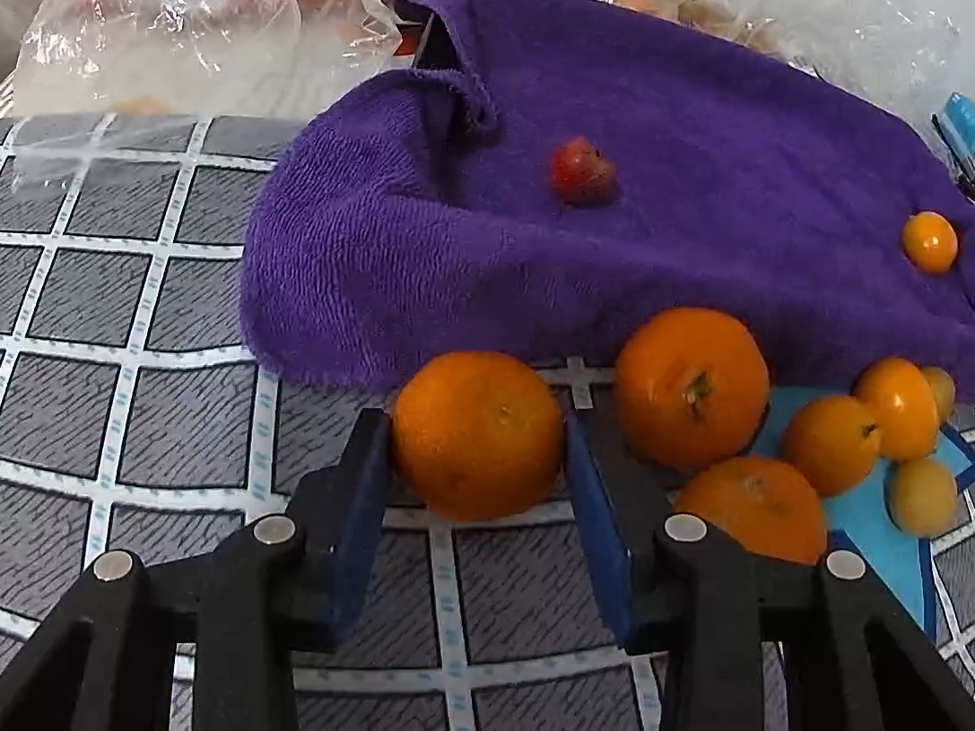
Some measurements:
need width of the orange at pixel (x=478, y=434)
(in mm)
It's about 35 mm across.
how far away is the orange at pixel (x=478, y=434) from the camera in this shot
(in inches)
Its depth is about 4.1 in.
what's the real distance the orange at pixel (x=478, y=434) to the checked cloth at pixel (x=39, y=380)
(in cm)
It's about 12.3 cm.
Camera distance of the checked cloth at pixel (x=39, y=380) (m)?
Roughly 0.116 m.
